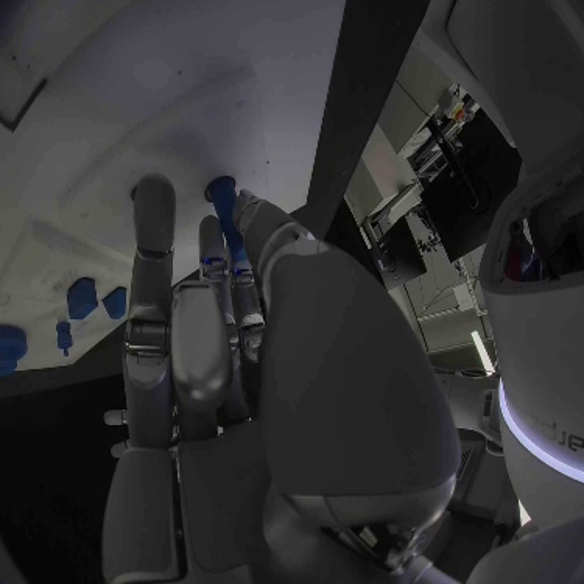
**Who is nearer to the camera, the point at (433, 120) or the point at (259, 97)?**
point at (259, 97)

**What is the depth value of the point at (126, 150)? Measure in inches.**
2.6

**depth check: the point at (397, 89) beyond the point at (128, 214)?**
Yes

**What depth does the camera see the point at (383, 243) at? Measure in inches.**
57.5

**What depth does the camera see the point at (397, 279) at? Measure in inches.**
56.8

